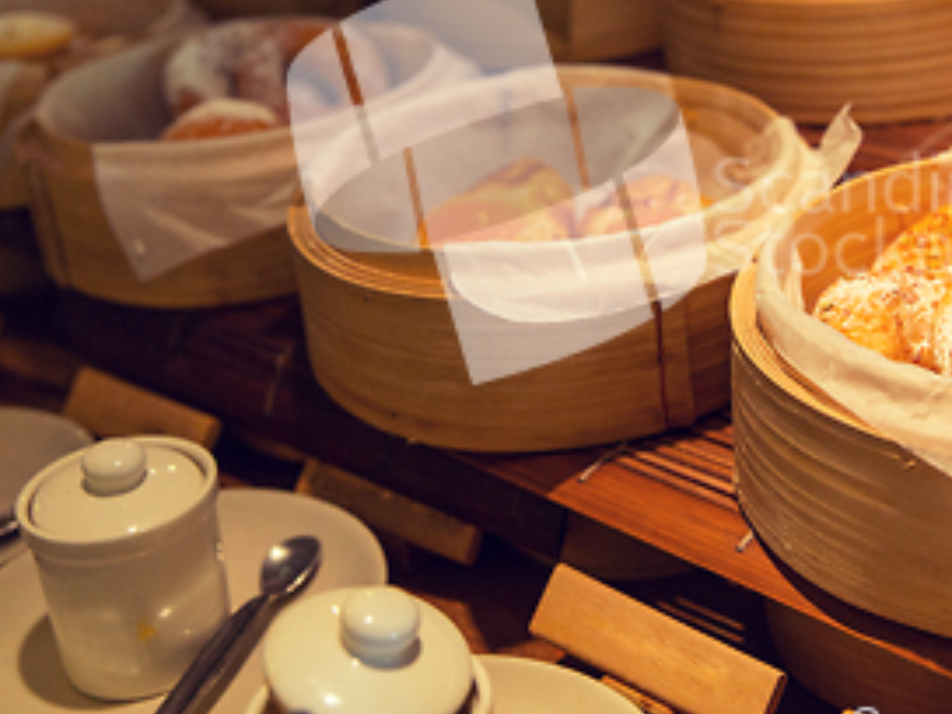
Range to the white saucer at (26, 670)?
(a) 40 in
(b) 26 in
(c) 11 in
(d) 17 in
b
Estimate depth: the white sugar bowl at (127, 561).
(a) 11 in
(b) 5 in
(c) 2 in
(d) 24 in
d
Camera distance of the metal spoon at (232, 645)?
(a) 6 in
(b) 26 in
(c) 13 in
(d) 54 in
b
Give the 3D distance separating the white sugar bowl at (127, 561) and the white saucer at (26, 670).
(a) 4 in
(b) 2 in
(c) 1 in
a
